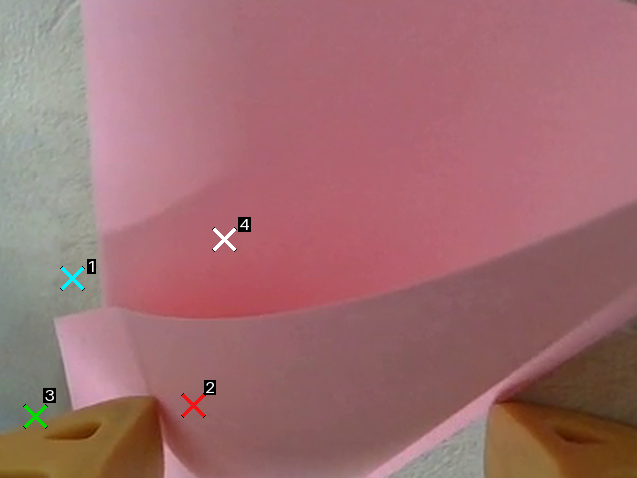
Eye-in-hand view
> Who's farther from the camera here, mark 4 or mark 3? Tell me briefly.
Of mark 4 and mark 3, the more distant from the viewpoint is mark 3.
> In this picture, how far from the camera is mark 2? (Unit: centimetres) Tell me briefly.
The camera sees mark 2 at a depth of 11.4 centimeters.
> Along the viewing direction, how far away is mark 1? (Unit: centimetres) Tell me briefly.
The distance from the camera to mark 1 is 12.9 centimeters.
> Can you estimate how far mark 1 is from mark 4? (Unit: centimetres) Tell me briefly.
The distance from mark 4 to mark 1 is 4.6 centimeters.
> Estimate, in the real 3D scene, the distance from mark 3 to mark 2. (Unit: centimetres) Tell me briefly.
The distance of mark 3 from mark 2 is about 7.4 centimeters.
